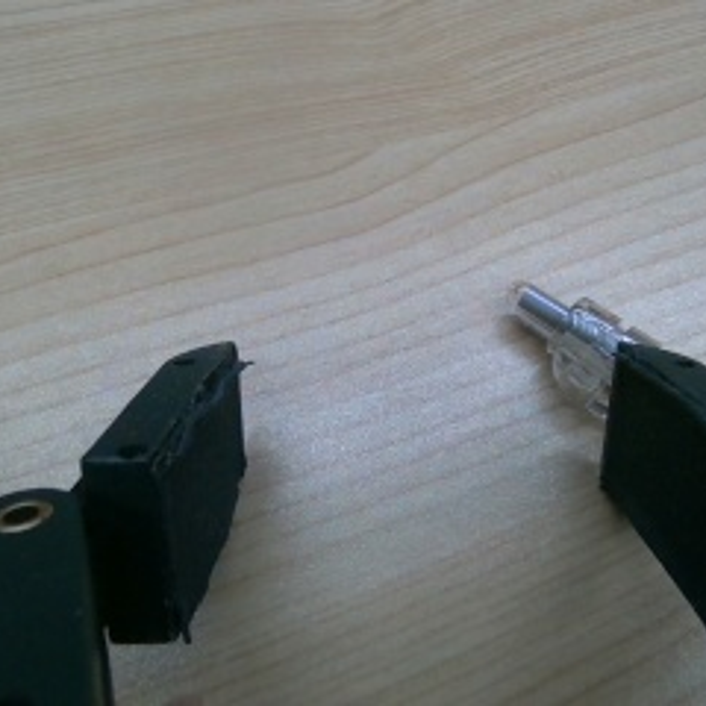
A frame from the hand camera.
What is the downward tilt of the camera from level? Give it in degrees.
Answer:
Approx. 60 deg
